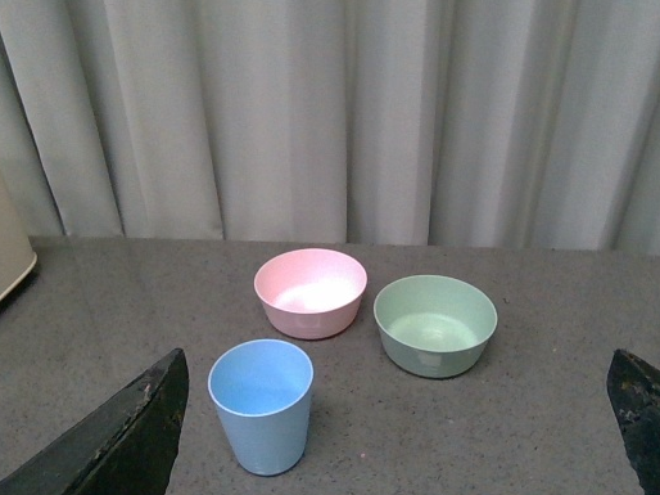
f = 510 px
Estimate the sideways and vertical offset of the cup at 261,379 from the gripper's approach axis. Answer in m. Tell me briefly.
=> Go 0.078 m left and 0.231 m down.
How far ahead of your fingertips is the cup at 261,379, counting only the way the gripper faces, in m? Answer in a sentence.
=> Moving straight along its axis, the tool tip reaches the level of the cup at 261,379 after 0.230 m.
